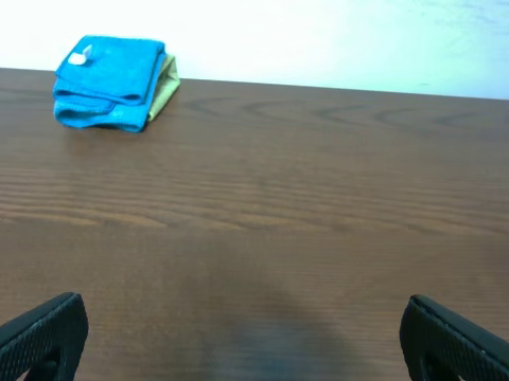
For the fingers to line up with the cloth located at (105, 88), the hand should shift 6.7 in to the left.
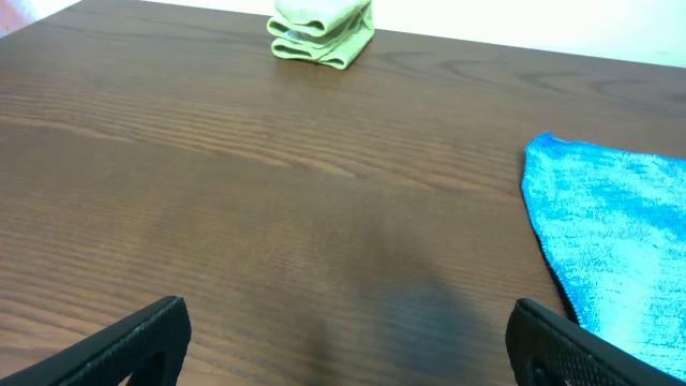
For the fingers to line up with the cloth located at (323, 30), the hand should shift 1.1 in to the left.
